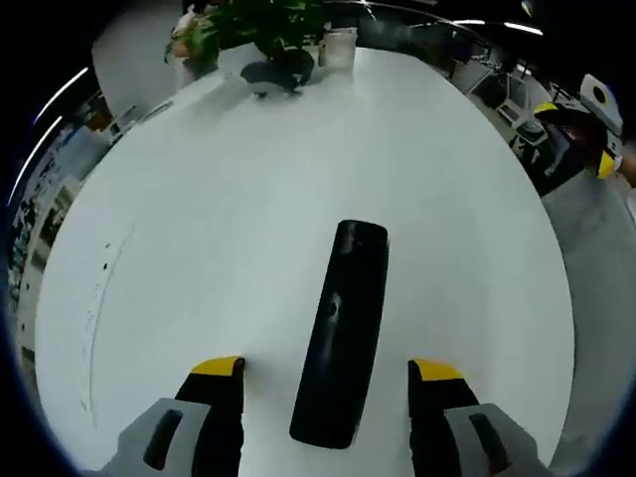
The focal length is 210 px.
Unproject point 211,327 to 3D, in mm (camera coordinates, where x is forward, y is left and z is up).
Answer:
(143, 94, -58)

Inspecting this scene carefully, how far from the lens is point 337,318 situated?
0.120m

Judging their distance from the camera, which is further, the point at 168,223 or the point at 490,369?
the point at 168,223

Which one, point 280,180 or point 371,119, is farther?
point 371,119

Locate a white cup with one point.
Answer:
(338, 47)

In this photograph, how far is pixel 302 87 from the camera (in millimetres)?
341

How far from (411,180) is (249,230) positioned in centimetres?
17.6

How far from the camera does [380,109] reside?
287 millimetres

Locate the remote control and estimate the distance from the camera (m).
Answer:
[344,331], 0.116 m

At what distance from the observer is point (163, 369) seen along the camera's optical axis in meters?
0.123

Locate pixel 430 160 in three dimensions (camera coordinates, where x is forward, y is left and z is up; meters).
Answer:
(0.226, -0.131, 0.121)

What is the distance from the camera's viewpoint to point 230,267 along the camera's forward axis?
0.543 feet

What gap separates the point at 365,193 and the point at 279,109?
0.239 metres

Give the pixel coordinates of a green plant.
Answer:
(260, 23)

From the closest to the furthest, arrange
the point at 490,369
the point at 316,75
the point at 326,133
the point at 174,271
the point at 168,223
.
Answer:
the point at 490,369 < the point at 174,271 < the point at 168,223 < the point at 326,133 < the point at 316,75

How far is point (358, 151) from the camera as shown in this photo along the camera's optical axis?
0.751 feet

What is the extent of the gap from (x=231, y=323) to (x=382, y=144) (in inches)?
10.21

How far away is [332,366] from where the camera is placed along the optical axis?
0.345 ft

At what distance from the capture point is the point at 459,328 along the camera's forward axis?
0.460 ft

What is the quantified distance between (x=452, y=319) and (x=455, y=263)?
2.01 inches
